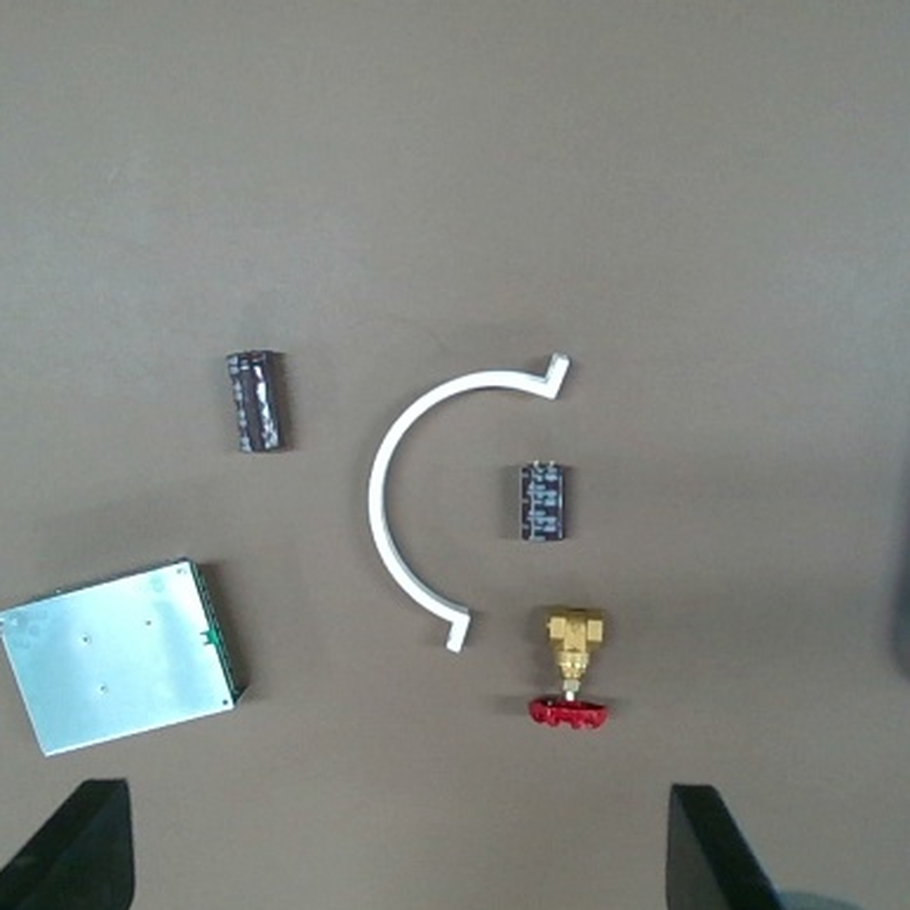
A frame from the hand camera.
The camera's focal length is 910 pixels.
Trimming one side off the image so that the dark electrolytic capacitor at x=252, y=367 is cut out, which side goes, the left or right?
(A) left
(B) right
A
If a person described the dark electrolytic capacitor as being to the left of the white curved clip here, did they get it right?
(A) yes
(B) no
A
